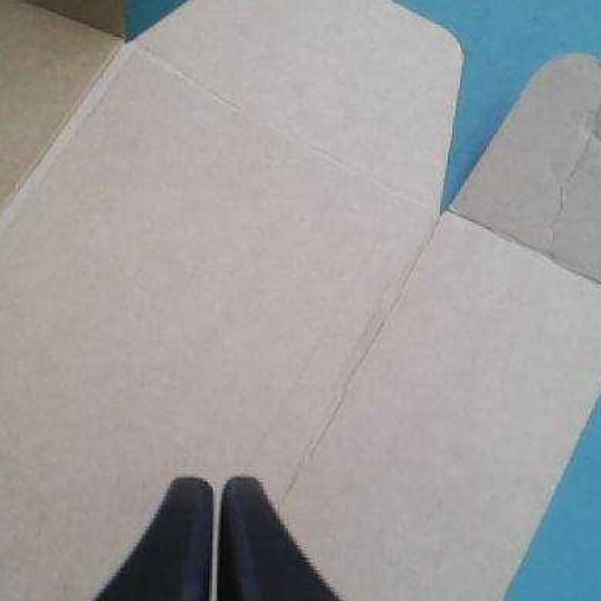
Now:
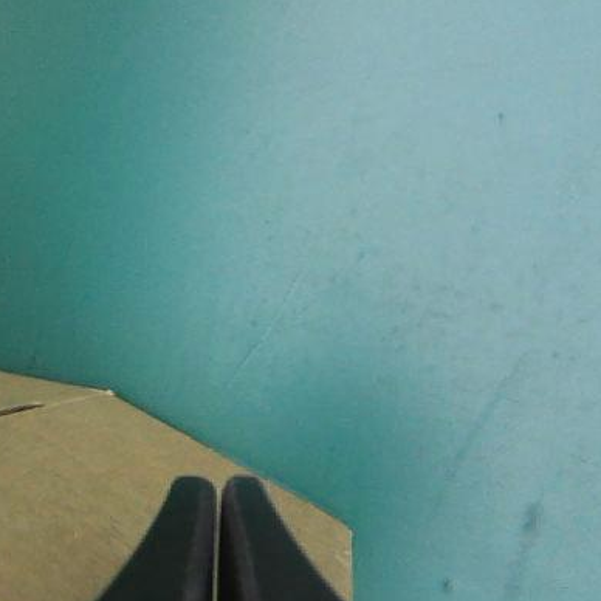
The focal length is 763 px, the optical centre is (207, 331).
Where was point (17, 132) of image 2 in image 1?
out of view
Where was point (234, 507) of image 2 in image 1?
on the gripper
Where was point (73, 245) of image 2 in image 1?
out of view
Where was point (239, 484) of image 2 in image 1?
on the gripper
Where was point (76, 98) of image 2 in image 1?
out of view
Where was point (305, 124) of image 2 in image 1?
out of view
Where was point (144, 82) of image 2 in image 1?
out of view
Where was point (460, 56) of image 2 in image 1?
out of view
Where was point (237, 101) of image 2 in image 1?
out of view
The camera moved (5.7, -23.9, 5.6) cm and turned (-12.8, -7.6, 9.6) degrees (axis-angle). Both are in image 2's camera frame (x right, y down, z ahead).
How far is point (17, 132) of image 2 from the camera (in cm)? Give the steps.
In image 1: out of view, so can't triangulate
Depth by eye ≈ 31.3 cm
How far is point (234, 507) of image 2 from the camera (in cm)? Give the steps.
In image 1: it moves with the camera, so can't triangulate
Depth by eye ≈ 10.6 cm
